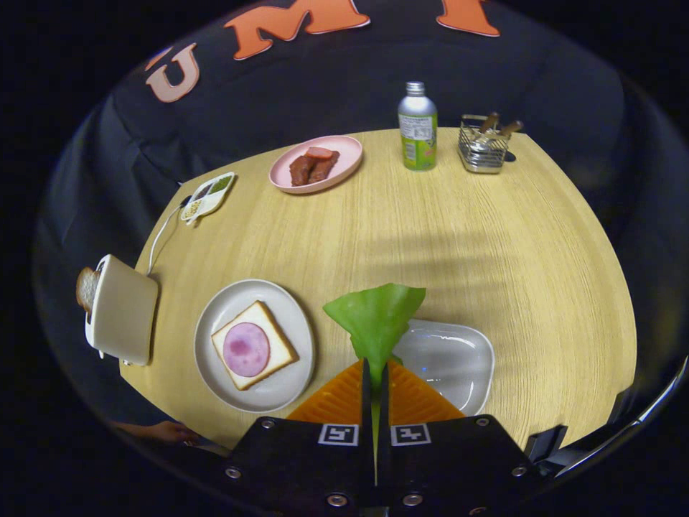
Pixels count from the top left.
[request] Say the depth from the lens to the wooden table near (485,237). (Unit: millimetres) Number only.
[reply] 276
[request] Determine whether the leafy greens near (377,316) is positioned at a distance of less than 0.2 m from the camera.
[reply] Yep
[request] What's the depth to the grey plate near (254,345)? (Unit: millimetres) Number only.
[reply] 251
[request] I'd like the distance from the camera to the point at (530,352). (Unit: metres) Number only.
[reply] 0.181
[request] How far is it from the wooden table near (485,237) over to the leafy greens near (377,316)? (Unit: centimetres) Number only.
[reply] 22.9
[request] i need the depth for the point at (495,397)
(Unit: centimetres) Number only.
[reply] 17.0
